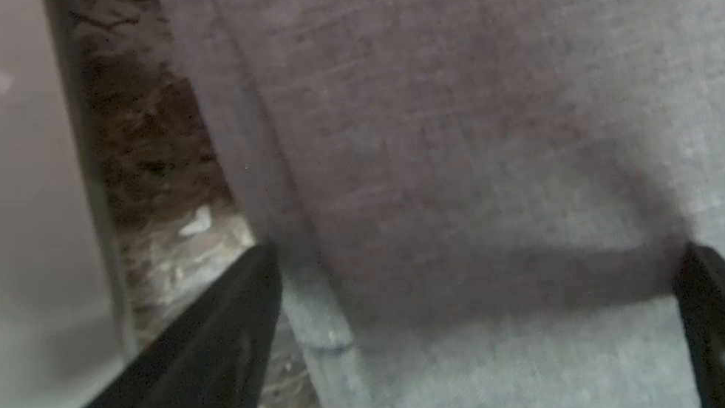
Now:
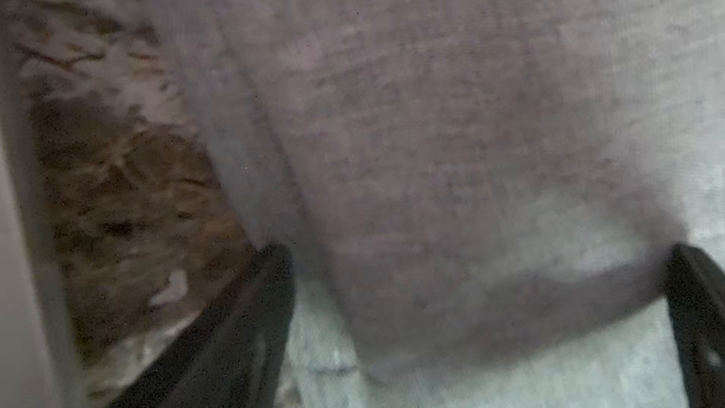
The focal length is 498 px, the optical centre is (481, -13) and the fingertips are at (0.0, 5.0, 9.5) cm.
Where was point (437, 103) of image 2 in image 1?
[405, 52]
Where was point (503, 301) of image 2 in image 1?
[486, 255]
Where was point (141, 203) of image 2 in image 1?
[171, 146]
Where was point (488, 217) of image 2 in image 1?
[460, 160]
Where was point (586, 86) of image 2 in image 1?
[538, 28]
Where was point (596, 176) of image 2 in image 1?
[560, 121]
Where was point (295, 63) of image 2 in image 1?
[277, 20]
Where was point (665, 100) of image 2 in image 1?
[621, 46]
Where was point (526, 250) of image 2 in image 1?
[503, 199]
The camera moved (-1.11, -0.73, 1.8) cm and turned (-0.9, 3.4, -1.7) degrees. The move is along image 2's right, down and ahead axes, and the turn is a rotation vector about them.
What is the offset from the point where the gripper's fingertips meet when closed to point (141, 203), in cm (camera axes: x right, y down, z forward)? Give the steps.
Same point in image 1: (171, 146)
Lens distortion: small
Corrected for the turn = (171, 146) rotated by (0.9, -3.4, 1.7) degrees = (125, 134)
Disparity in y = 134 - 203 = -69 px
Pixels from centre = 134 - (-13) = 147 px
Depth = (focal length × move down - pixels from centre × move ahead) / disparity = (498 × (-0.73) - 147 × 1.8) / (-69) = (-363.54 - 264.6) / (-69) = -628.14 / (-69) = 9.1 cm
Right of the camera ≈ -6.2 cm
Down from the camera ≈ 3.7 cm
From the fingertips = (right, down, depth) - fingertips = (-6.2, 3.7, 9.1) - (0.0, 5.0, 9.5) = (-6.2, -1.3, -0.4) cm
Between the fingers? no
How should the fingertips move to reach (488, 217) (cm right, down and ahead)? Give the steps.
Same point in image 1: (460, 160)
Lens distortion: small
Corrected for the turn = (460, 160) rotated by (0.9, -3.4, 1.7) degrees = (425, 151)
Disparity in y = 151 - 217 = -66 px
Pixels from centre = 151 - (-13) = 164 px
Depth = (focal length × move down - pixels from centre × move ahead) / disparity = (498 × (-0.73) - 164 × 1.8) / (-66) = (-363.54 - 295.2) / (-66) = -658.74 / (-66) = 10.0 cm
Right of the camera ≈ 0.1 cm
Down from the camera ≈ 4.3 cm
From the fingertips = (right, down, depth) - fingertips = (0.1, 4.3, 10.0) - (0.0, 5.0, 9.5) = (0.1, -0.7, 0.5) cm
Between the fingers? maybe
